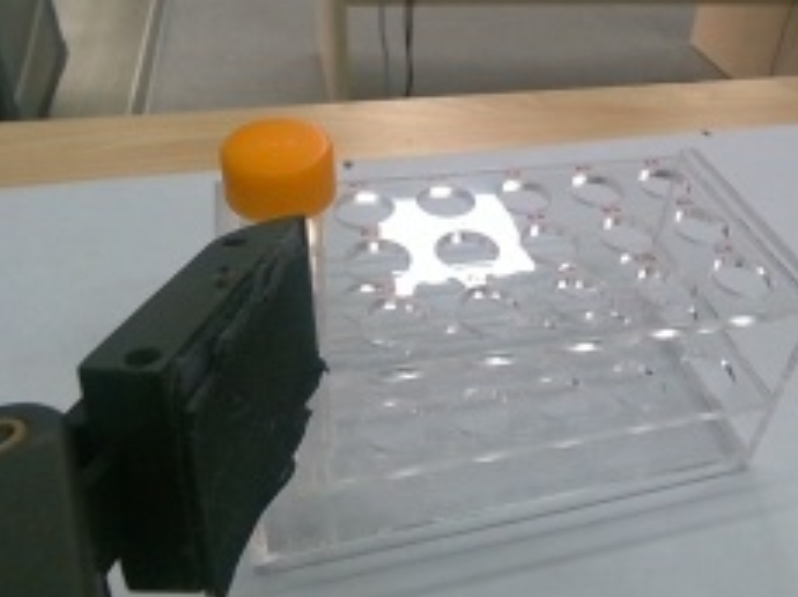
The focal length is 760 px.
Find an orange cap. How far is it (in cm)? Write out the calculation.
Position in the image: (275, 150)
Edge pixels: (222, 175), (332, 161)
Apparent size = √((332 − 222)² + (175 − 161)²) = 111 px
Real size ≈ 2.0 cm
Depth = focal length × real size ÷ apparent size = 760 × 2.0 ÷ 111 = 13.7 cm
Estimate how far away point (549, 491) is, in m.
0.229
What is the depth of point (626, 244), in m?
0.216
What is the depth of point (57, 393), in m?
0.240
